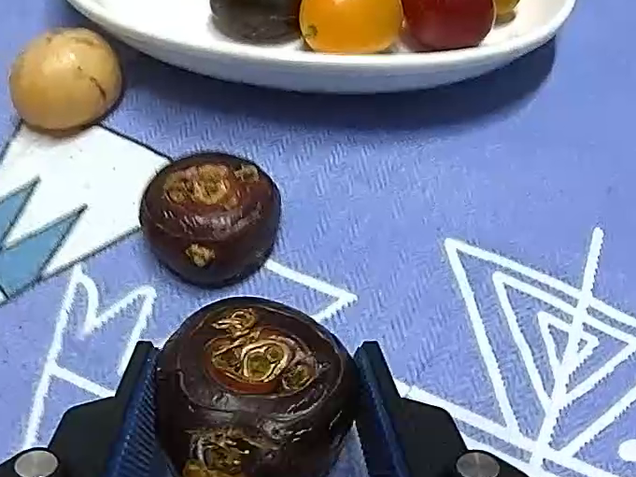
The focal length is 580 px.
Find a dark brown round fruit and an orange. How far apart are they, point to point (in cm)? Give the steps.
Dark brown round fruit: pixel (258, 391), depth ≈ 10.2 cm
Orange: pixel (351, 7), depth ≈ 19.5 cm
Difference across the image ≈ 11.1 cm
Depth difference = 19.5 - 10.2 = 9.3 cm
Distance = √(difference across the image² + depth difference²) = √(11.1² + 9.3²) = 14.5 cm
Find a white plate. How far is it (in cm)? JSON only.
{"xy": [164, 4], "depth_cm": 24.7}
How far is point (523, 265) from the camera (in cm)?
16.4
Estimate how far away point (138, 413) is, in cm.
9.7
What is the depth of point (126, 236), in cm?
17.5
